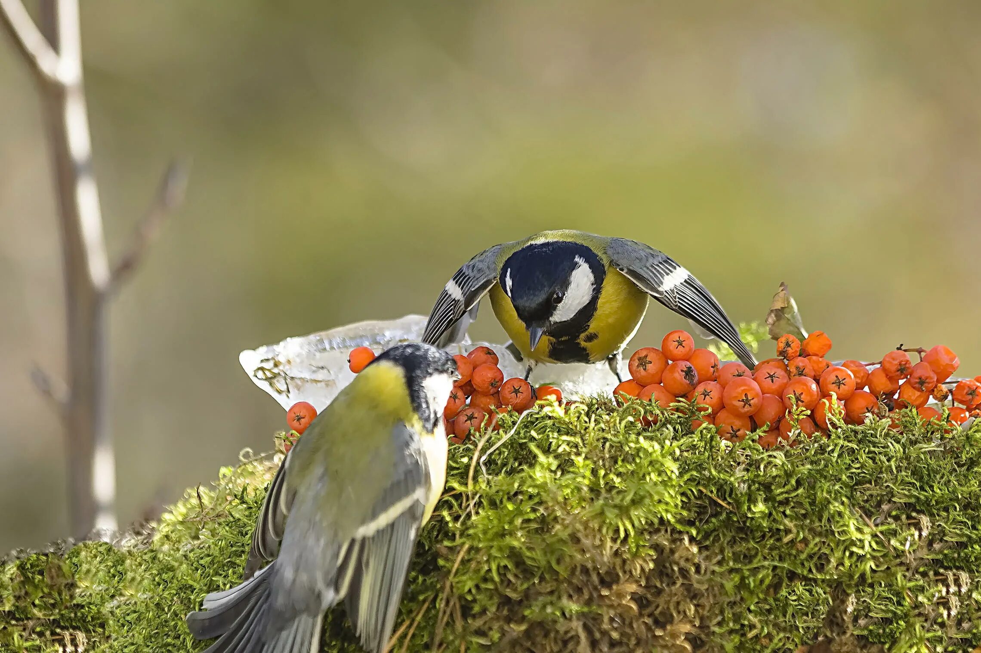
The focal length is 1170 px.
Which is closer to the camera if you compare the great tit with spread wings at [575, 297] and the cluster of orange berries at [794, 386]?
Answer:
Going with the cluster of orange berries.
